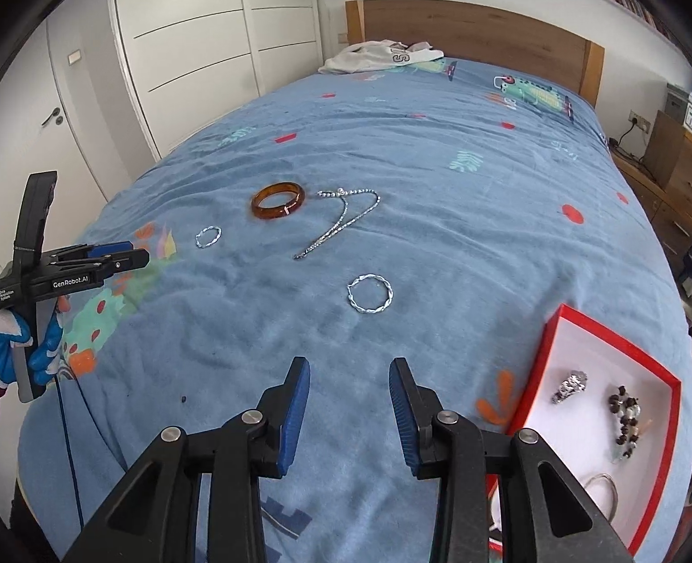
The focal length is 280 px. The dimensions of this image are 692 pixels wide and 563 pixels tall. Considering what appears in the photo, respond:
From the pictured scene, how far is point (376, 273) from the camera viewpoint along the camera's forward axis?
265mm

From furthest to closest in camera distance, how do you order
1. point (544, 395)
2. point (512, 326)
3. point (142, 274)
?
point (142, 274)
point (512, 326)
point (544, 395)

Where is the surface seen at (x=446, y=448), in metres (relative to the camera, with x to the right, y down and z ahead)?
(0.029, 0.048, 0.065)

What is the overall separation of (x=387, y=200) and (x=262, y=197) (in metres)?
0.17

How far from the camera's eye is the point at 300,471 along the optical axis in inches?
6.58

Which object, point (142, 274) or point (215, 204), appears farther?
point (215, 204)

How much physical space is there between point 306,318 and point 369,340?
61 millimetres

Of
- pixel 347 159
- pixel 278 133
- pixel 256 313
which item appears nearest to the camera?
pixel 256 313

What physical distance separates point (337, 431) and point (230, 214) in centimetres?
31.0

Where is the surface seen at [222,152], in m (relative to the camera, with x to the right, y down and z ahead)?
(-0.269, -0.286, 0.512)

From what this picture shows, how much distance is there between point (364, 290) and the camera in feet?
0.84

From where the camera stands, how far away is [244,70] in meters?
1.09

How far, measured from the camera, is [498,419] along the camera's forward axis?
6.65 inches

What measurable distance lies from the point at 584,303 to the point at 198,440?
341 mm

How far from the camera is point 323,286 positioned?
0.864 ft

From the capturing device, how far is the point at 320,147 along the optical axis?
0.45 meters

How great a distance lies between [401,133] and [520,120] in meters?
0.47

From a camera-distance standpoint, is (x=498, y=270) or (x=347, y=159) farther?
(x=347, y=159)

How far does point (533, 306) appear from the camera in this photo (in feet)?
0.75

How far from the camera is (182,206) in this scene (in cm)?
39.4

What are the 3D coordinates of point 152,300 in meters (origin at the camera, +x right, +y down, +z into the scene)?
(-0.246, 0.021, 0.286)

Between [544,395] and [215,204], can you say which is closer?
[544,395]

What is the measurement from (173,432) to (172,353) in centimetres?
22.3
